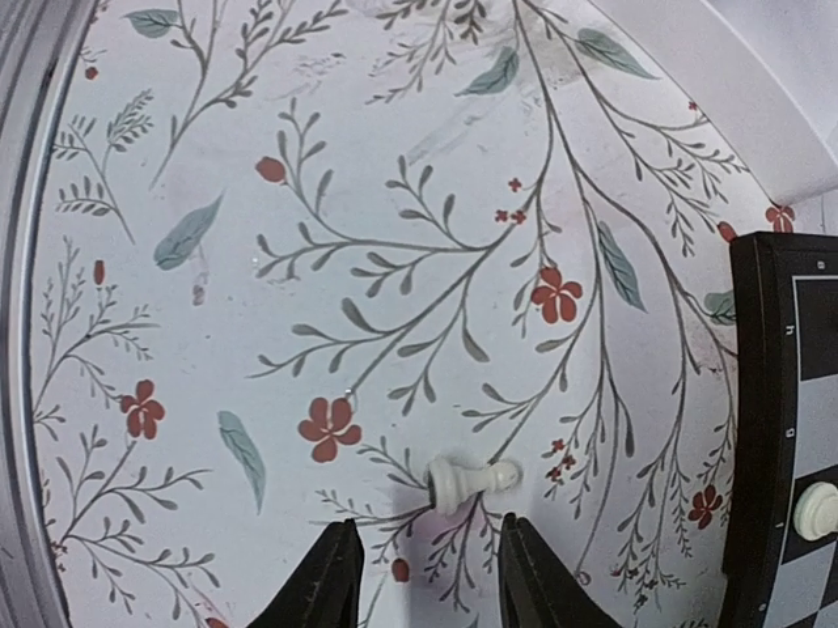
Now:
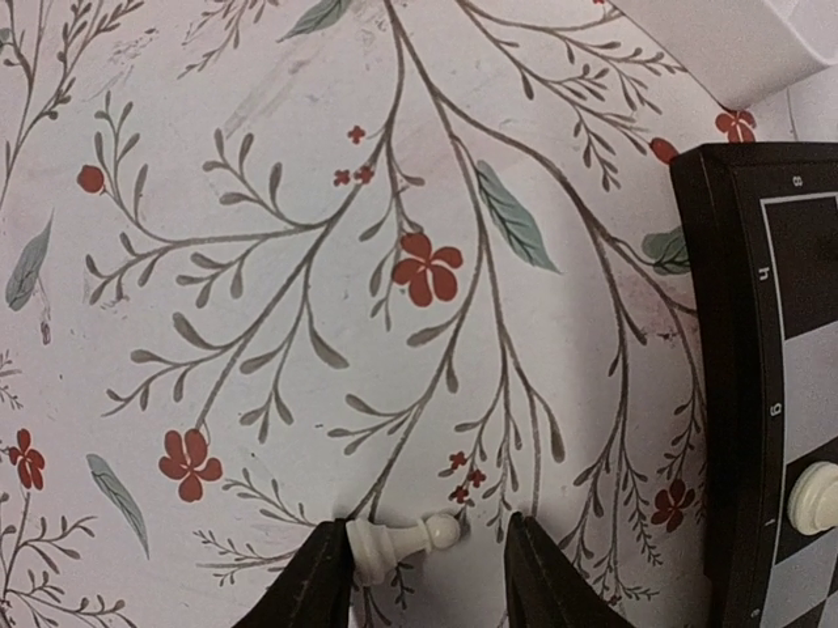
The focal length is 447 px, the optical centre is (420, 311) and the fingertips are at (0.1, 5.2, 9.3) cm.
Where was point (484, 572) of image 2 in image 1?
[559, 543]
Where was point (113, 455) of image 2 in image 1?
[249, 414]
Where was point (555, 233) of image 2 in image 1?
[647, 283]
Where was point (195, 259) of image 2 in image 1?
[371, 257]
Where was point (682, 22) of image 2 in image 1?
[749, 132]
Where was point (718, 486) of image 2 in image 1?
[740, 494]
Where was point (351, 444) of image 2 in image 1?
[479, 423]
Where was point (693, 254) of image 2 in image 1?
[739, 311]
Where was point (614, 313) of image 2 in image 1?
[680, 347]
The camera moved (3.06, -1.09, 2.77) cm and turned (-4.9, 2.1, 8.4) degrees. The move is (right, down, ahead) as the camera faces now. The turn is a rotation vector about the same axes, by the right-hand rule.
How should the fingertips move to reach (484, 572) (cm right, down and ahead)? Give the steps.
Match in image 1: (559, 543)
Lens distortion: large, but it has little effect on this depth
With the camera's turn undone = (559, 543) rotated by (4.9, -2.1, -8.4) degrees = (564, 474)
Parallax in y = 474 - 572 = -98 px
Pixels from centre = 474 - 311 = 163 px
Depth = (focal length × move down - pixels from centre × move ahead) / parallax = (447 × (-1.09) - 163 × 2.77) / (-98) = (-487.23 - 451.51) / (-98) = -938.74 / (-98) = 9.6 cm
Right of the camera ≈ 1.6 cm
Down from the camera ≈ 6.4 cm
From the fingertips = (right, down, depth) - fingertips = (1.6, 6.4, 9.6) - (0.1, 5.2, 9.3) = (1.5, 1.2, 0.3) cm
Is that point where the fingertips would close? maybe
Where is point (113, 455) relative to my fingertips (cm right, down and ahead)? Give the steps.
Match in image 1: (249, 414)
Lens distortion: too large to triangulate
Depth by eye ≈ 9.3 cm
Right of the camera ≈ -8.0 cm
Down from the camera ≈ 3.8 cm
From the fingertips = (right, down, depth) - fingertips = (-8.0, 3.8, 9.3) - (0.1, 5.2, 9.3) = (-8.1, -1.4, 0.0) cm
Is that point where the fingertips would close? no
